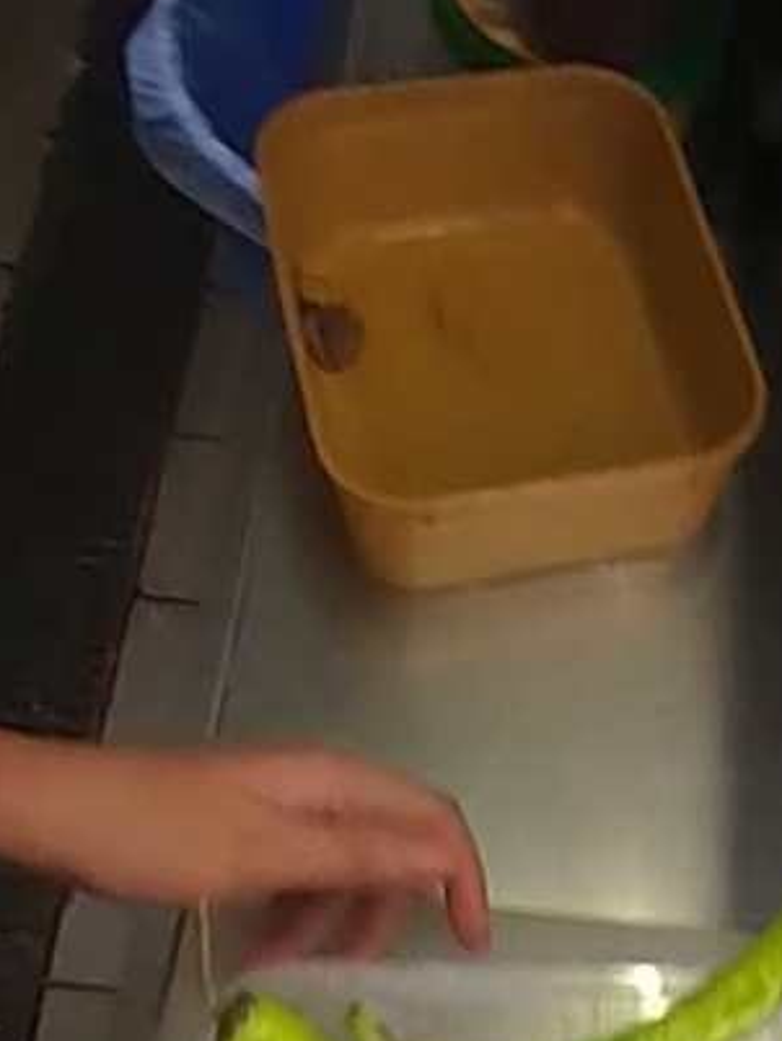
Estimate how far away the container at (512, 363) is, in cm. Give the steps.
Edge pixels: (512, 69), (512, 580)
Actual size ≈ 19.7 cm
Size in pixels = 580 − 69 = 511 px
Focal length ≈ 1470 px
Depth = focal length × actual size / size in pixels = 1470 × 19.7 / 511 = 56.7 cm
